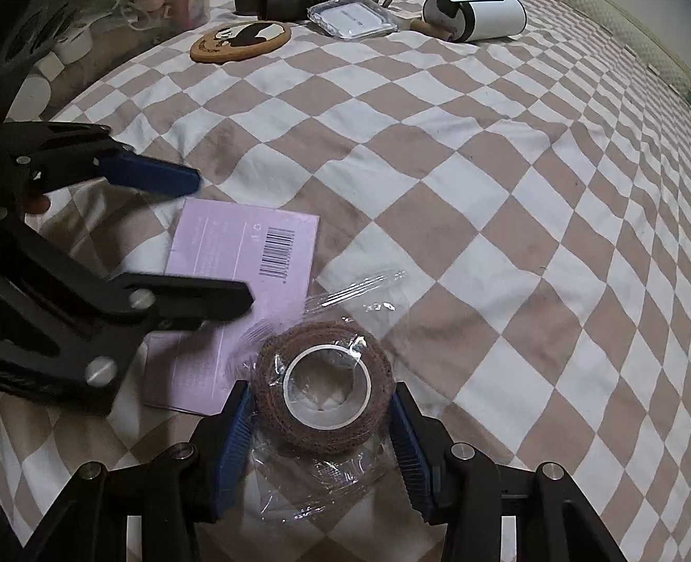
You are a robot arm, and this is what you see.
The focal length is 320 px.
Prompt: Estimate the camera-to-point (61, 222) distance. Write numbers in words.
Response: Fourteen centimetres

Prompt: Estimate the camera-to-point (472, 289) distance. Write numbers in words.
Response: Thirteen centimetres

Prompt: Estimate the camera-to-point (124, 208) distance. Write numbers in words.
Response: Fourteen centimetres

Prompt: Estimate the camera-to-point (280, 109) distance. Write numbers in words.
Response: Eighteen centimetres

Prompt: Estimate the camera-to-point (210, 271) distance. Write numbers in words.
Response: Twelve centimetres

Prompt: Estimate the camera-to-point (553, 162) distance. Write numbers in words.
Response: Seventeen centimetres

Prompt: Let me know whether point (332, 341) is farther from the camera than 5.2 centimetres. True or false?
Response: True

